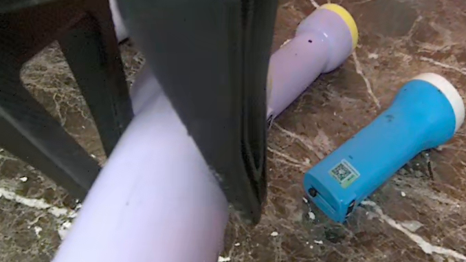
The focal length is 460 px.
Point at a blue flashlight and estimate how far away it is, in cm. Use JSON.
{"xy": [387, 144], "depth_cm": 30.5}
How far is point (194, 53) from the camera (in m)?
0.083
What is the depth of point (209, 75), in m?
0.088
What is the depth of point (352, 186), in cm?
29.1
